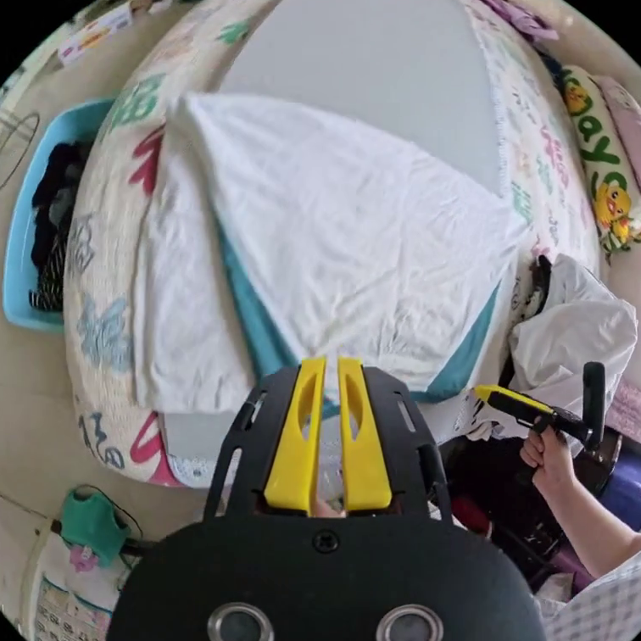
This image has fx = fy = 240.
pixel (538, 377) ↔ pixel (244, 320) distance (m): 0.47
depth reading for pixel (244, 320) (m): 0.22
pixel (303, 186) depth (m): 0.21
pixel (508, 288) depth value (m): 0.35
depth difference (pixel (435, 167) farther than pixel (228, 258)) (m): 0.05
viewer distance to pixel (538, 377) (m): 0.30
